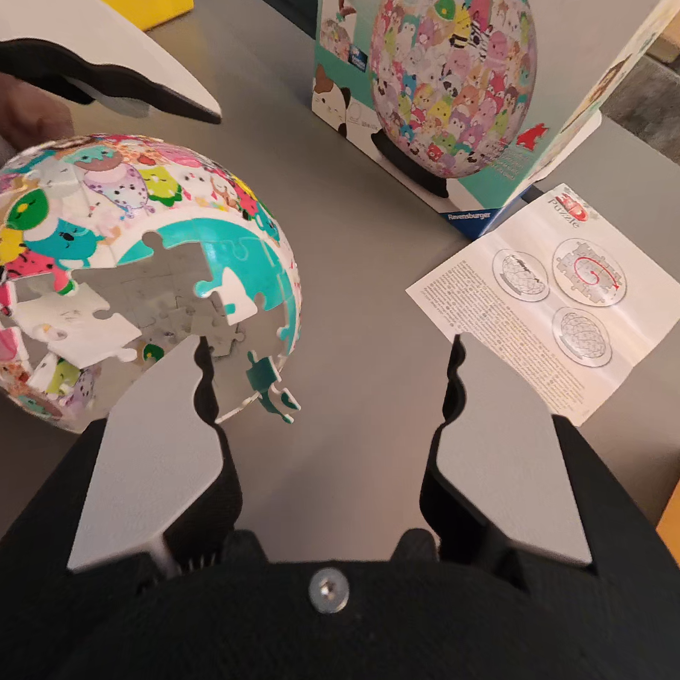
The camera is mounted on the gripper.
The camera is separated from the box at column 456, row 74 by 21.8 centimetres.
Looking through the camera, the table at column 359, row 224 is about 27.9 centimetres away.
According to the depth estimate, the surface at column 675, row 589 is 5.3 centimetres from the camera.
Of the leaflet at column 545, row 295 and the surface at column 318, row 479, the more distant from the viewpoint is the leaflet at column 545, row 295.
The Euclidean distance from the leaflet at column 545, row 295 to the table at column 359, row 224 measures 15.7 centimetres.
